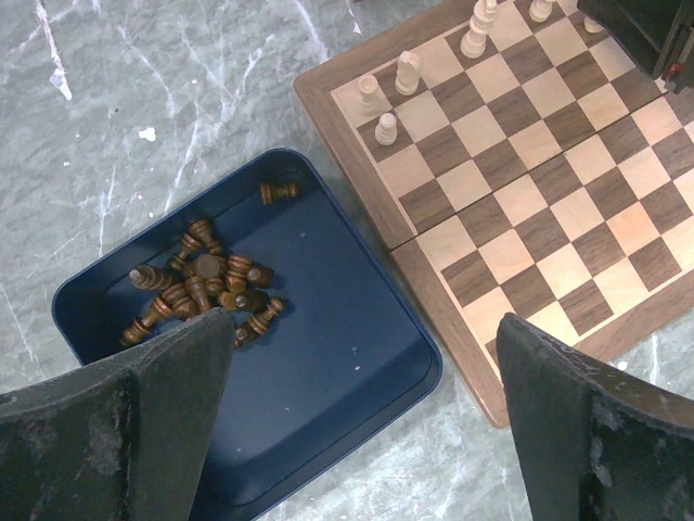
the surface at (450, 73) distance from viewpoint:
13.4 inches
depth reading for the surface at (491, 115):
13.2 inches
sensor-to-surface at (642, 175) distance:
12.9 inches
3D distance between the surface at (378, 443) and the surface at (627, 275):
8.5 inches
spatial distance the surface at (450, 73) to the surface at (491, 115):
1.7 inches
further back: the surface at (627, 275) or the surface at (599, 404):
the surface at (627, 275)
real distance the surface at (599, 404) to the surface at (654, 367):
12.9 inches
